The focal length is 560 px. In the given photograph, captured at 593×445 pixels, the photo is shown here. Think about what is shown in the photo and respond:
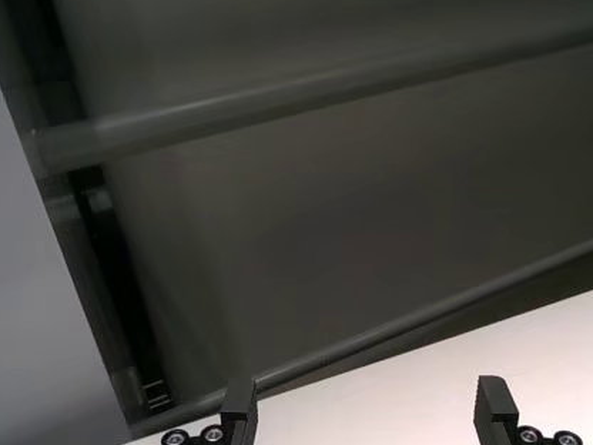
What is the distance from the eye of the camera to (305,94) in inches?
25.74

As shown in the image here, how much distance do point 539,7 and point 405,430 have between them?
893mm

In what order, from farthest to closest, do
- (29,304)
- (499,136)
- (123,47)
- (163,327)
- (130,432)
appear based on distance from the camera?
(499,136)
(163,327)
(123,47)
(130,432)
(29,304)

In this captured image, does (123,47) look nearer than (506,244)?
Yes

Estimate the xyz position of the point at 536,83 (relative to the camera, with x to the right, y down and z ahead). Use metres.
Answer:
(0.447, -0.259, 1.014)

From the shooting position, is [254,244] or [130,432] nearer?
[130,432]

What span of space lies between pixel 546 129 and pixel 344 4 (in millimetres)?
463

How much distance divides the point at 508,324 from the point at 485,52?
0.403 meters

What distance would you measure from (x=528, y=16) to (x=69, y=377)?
943mm

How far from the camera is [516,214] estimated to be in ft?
3.468

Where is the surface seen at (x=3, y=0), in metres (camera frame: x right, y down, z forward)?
(-0.375, -0.284, 0.750)

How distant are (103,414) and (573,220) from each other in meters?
0.976

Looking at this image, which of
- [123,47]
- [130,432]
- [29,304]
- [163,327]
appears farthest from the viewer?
[163,327]

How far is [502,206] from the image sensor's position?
1.041 meters

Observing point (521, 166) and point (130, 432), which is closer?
point (130, 432)

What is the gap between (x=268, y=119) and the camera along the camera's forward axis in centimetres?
65.5

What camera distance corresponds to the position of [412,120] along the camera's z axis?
943 millimetres

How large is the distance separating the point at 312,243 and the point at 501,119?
16.50 inches

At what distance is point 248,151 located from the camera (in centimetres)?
86.3

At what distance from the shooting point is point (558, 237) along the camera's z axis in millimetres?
1105

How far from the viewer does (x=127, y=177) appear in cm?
82.8

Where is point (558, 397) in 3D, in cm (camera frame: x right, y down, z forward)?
(18.3, 12.2, 37.4)

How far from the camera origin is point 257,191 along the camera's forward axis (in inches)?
34.60
